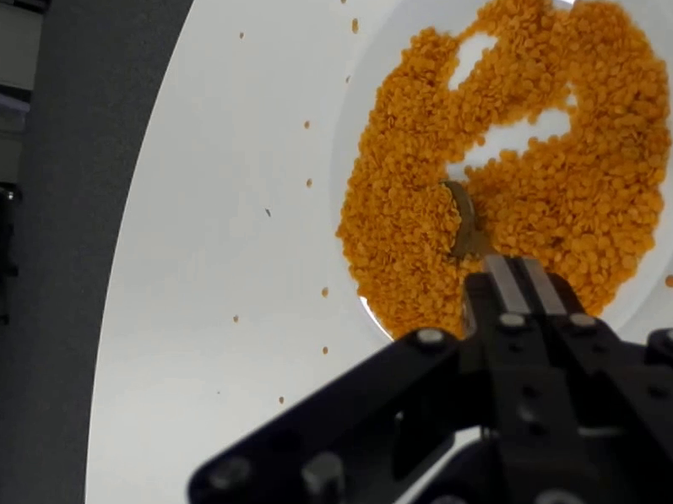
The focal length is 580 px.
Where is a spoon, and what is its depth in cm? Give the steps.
Location: (469, 243)
Edge pixels: (464, 189), (472, 254)
Size in pixels = sqrt((472 - 464)**2 + (254 - 189)**2) = 65 px
Physical size ~ 3.0 cm
Depth = focal length * physical size / size in pixels = 580 * 3.0 / 65 = 26.8 cm
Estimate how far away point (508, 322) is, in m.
0.123
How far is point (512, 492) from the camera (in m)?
0.073
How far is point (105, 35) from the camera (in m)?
2.748
